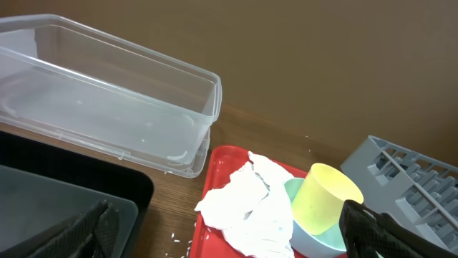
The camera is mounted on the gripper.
If the black tray at pixel (59, 167) were dragged vertically to the bottom of the photo, would the bottom-right quarter contain it?
no
If you guide a person facing the camera toward the black tray at pixel (59, 167) by clock directions, with 12 straight ahead, is it closer to 9 o'clock or 3 o'clock?
3 o'clock
To move the cup at pixel (323, 197) away from the middle of the image, do I slide it right or left?
right
